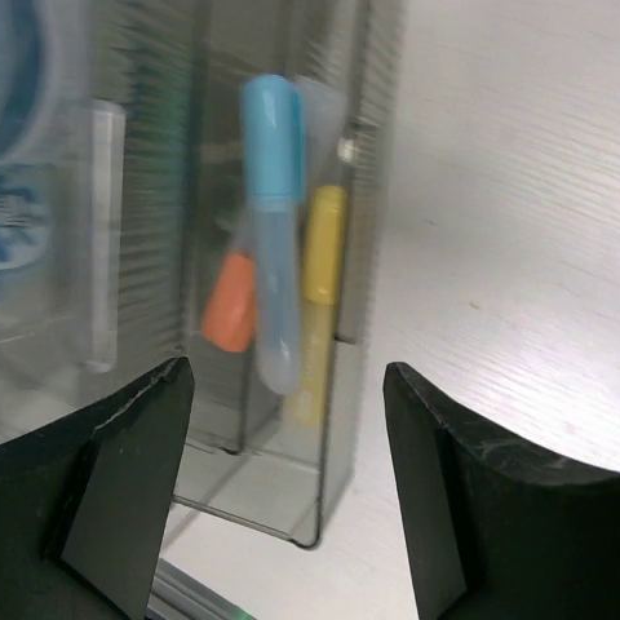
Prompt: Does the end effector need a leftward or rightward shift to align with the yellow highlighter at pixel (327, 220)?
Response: right

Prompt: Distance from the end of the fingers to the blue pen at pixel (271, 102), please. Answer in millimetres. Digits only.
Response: 97

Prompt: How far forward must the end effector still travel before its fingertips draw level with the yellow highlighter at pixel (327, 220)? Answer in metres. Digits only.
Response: 0.07

